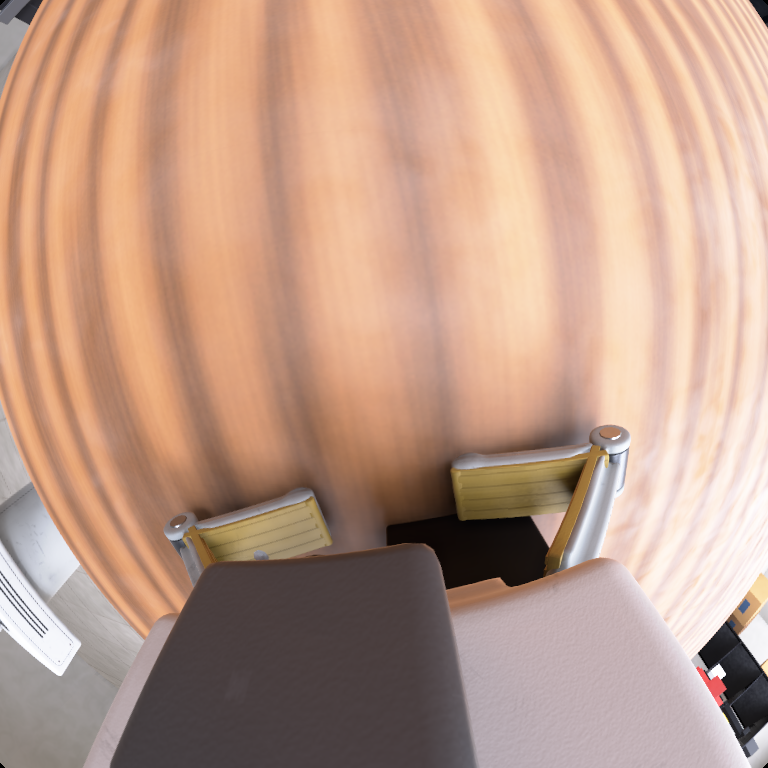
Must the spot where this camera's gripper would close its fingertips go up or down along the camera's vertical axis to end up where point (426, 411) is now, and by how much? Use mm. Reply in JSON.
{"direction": "up", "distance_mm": 23}

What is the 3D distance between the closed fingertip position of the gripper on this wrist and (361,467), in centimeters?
4.9

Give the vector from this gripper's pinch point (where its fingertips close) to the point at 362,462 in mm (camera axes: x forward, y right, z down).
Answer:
(-49, -9, -3)

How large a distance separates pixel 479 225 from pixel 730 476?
10.22 inches

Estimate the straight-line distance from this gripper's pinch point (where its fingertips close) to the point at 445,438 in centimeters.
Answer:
5.7

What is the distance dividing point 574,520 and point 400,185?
0.114 metres

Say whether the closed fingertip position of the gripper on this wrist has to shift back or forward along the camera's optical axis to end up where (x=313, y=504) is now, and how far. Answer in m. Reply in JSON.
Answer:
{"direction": "back", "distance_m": 0.055}

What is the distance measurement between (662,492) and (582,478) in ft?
0.378

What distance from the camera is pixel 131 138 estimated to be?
0.081 m

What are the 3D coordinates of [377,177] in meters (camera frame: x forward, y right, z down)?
(0.093, -0.002, -0.068)

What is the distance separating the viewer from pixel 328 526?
13.0cm

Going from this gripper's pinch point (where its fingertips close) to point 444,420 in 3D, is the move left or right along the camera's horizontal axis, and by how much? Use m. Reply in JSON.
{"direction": "right", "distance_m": 0.021}

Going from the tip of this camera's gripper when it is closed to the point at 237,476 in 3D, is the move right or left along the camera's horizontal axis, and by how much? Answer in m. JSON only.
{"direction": "left", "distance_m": 0.063}

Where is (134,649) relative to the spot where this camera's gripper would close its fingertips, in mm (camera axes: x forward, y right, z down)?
(1475, -2333, 2449)

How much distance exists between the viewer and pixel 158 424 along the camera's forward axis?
0.383ft

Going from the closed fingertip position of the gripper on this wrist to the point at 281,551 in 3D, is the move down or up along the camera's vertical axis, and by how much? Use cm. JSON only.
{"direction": "down", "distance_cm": 3.4}

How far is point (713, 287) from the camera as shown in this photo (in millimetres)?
100

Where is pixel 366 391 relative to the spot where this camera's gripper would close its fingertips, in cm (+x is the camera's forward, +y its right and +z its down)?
(-5.6, -0.7, -3.0)

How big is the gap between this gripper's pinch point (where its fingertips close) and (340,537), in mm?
55

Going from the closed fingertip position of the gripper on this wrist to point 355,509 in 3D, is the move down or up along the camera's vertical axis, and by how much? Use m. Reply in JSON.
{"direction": "down", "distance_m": 0.019}
